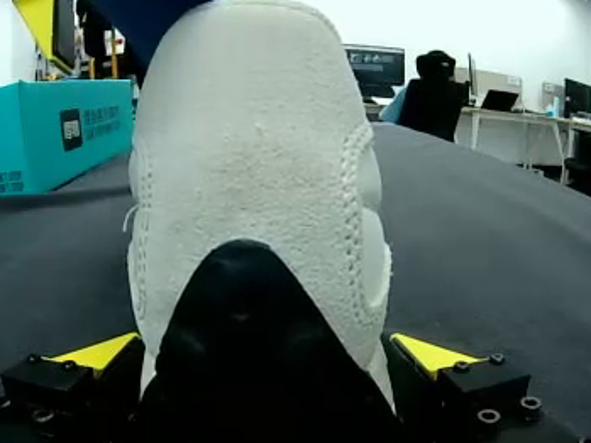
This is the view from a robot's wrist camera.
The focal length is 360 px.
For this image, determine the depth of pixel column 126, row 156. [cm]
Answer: 57 cm
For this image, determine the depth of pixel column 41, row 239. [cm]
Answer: 24 cm
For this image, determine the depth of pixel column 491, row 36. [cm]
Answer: 295 cm
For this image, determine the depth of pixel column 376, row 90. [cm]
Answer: 294 cm
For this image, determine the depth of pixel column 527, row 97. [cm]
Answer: 322 cm
